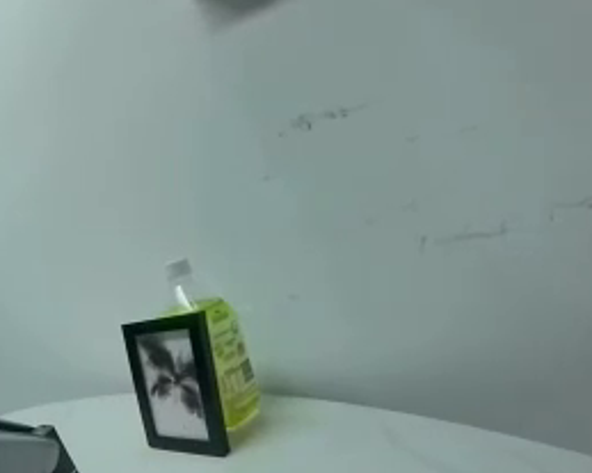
1. Does the surface at column 264, row 371 appear deeper in the image than the surface at column 65, row 286? True or false?
False
2. Estimate the real-world distance between the surface at column 309, row 282 and the surface at column 254, row 69. [mm]
Approx. 257 millimetres
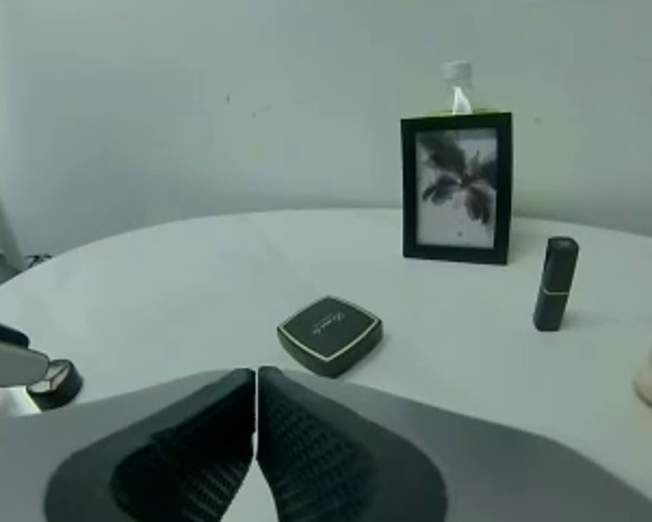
3. Does the surface at column 139, row 46 appear deeper in the image than the surface at column 122, row 438? True or false?
True
4. Estimate the real-world distance between the surface at column 180, row 488 and the surface at column 98, row 87. [mm]
Approx. 1019 millimetres
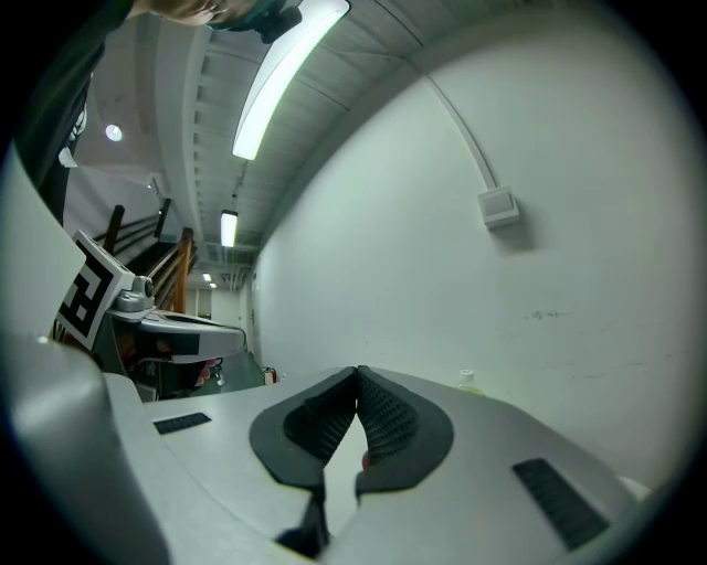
5. Does the surface at column 244, row 188 appear deeper in the image than the surface at column 393, row 269? True or false?
True
6. Estimate the real-world distance between the surface at column 331, row 196 and the surface at column 408, row 298. [mm]
Approx. 826 millimetres
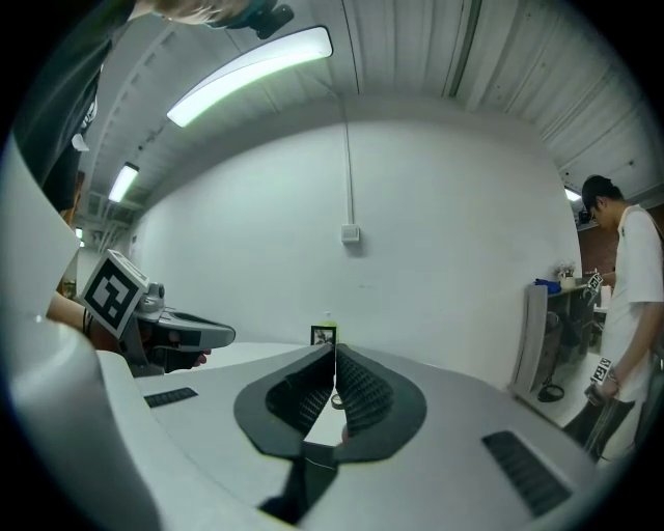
7. Does the surface at column 297, row 346 appear deeper in the image than the surface at column 306, row 123? True or false?
False
8. Estimate the real-world distance between the surface at column 230, row 311 and the surface at column 267, row 301. [mm]
Approx. 327 millimetres
